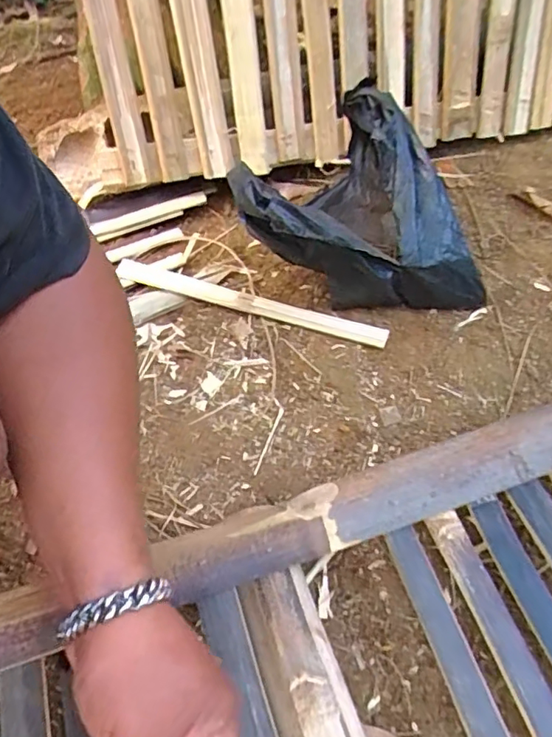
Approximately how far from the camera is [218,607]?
377 mm

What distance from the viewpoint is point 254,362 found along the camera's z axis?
576mm

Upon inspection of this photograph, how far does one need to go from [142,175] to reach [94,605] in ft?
1.719

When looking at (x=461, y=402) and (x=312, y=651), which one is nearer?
(x=312, y=651)

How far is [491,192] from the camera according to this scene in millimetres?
716

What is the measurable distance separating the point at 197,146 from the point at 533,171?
449 millimetres

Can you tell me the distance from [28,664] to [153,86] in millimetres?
580

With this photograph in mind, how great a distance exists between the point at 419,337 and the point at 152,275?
1.019 feet

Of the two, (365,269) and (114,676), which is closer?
(114,676)

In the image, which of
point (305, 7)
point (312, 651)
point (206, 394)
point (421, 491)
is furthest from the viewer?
point (305, 7)

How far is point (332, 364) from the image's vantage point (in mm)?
567

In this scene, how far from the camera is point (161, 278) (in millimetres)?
641

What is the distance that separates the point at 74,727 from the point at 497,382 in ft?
1.491

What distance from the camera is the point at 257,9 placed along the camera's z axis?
0.644m

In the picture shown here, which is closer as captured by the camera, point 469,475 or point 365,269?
point 469,475

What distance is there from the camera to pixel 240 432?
53.4 cm

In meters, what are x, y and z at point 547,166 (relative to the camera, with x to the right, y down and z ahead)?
(0.370, -0.275, 0.752)

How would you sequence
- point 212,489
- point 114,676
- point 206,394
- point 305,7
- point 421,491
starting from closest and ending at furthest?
point 114,676 → point 421,491 → point 212,489 → point 206,394 → point 305,7

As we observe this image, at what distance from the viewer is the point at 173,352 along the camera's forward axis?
0.590 meters

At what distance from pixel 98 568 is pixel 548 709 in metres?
0.285

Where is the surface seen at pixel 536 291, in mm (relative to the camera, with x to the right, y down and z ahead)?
(292, -86, 619)

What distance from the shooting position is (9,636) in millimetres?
363

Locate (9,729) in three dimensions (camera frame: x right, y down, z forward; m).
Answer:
(-0.165, 0.224, 0.342)
